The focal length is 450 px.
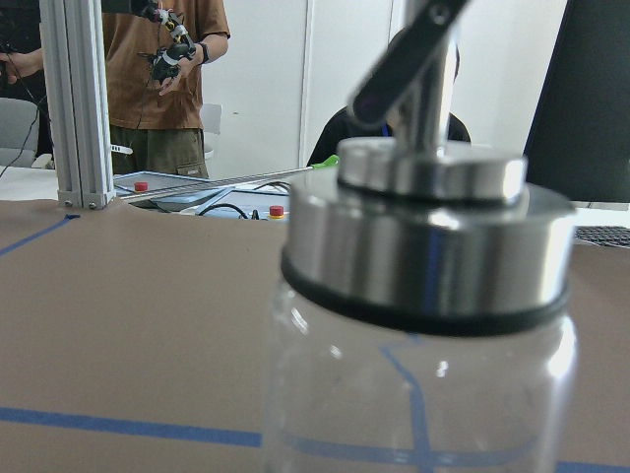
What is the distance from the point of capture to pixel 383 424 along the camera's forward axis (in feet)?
0.76

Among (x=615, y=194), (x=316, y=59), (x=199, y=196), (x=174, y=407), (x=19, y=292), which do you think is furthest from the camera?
(x=316, y=59)

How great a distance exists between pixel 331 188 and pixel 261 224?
294mm

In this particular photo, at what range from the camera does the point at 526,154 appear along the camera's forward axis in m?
0.68

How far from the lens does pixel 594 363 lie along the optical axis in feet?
1.11

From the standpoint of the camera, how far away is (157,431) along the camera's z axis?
24.8 centimetres

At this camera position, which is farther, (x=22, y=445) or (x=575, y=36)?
(x=575, y=36)

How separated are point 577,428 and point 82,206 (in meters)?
0.60

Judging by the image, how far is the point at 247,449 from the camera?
0.24 m

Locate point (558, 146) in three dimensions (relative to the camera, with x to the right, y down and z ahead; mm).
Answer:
(361, -132, 677)

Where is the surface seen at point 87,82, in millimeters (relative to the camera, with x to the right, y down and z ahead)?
(-283, -189, 562)

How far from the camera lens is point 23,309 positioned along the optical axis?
36.1cm

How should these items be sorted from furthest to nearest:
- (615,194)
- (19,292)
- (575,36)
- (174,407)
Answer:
(615,194) → (575,36) → (19,292) → (174,407)

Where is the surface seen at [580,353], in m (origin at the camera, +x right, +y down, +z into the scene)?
(0.204, 0.092, 0.351)

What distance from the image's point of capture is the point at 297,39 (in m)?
2.36

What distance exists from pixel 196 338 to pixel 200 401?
0.237 ft

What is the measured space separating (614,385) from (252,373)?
0.818 ft

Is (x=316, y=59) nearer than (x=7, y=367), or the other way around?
(x=7, y=367)

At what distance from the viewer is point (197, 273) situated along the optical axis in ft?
1.47

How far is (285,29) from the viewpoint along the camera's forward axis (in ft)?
7.69

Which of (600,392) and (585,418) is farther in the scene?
(600,392)

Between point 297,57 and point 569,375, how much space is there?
7.625 feet

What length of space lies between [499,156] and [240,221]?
0.37m
